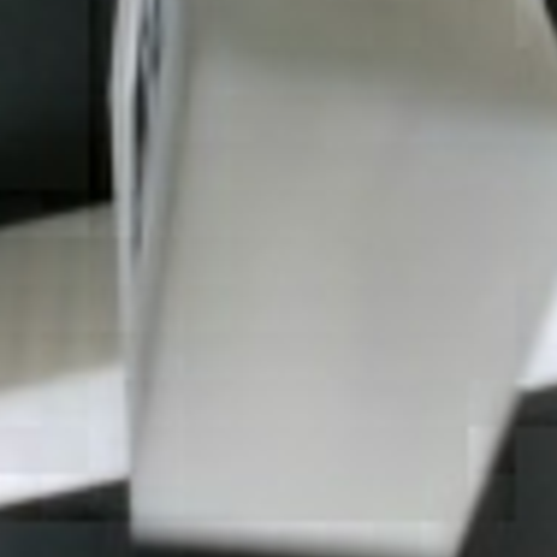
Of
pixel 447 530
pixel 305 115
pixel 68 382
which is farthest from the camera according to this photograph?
pixel 68 382

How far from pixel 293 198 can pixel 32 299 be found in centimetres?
13.7

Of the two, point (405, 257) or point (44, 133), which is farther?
point (44, 133)

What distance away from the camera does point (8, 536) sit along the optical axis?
0.853 ft

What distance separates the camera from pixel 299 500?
9.4 centimetres

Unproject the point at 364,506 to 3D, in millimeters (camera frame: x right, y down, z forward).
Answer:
(9, 13, 95)

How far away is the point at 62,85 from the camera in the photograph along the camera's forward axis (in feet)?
0.660

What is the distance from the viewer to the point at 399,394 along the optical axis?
0.090 metres

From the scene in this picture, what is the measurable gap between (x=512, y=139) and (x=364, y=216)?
0.013 metres

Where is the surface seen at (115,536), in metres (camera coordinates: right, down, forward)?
(-0.047, 0.041, 0.263)

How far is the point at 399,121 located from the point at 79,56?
0.439 feet

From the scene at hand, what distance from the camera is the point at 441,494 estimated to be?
3.75 inches

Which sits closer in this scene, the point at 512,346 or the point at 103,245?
the point at 512,346

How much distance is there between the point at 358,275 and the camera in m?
0.083

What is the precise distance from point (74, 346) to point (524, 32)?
127 mm

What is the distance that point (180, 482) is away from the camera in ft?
0.302

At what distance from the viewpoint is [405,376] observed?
0.089 meters

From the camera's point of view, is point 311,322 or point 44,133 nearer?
point 311,322

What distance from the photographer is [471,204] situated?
8.1 centimetres

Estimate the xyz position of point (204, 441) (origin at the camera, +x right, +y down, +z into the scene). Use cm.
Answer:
(-0.7, 0.9, 9.0)

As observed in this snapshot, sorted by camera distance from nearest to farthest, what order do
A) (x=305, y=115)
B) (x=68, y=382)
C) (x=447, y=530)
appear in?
(x=305, y=115)
(x=447, y=530)
(x=68, y=382)
